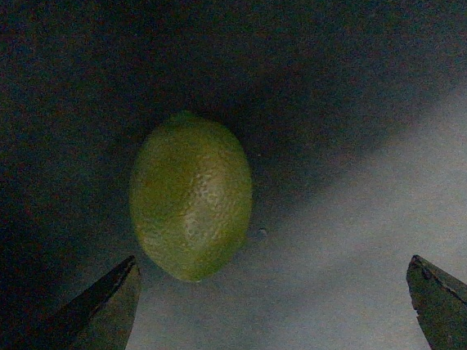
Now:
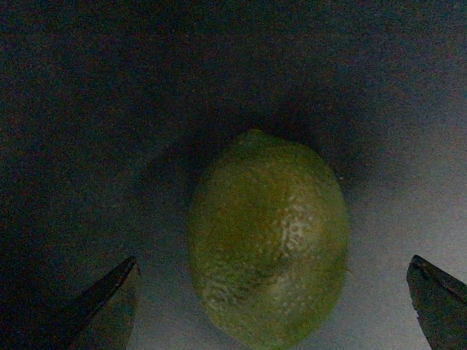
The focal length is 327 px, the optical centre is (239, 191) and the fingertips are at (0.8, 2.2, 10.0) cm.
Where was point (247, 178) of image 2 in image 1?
[167, 142]
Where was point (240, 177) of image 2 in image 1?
[162, 142]
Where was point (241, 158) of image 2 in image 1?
[168, 130]
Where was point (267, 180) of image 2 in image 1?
[184, 146]
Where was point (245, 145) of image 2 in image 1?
[174, 122]
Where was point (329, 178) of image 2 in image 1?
[234, 147]
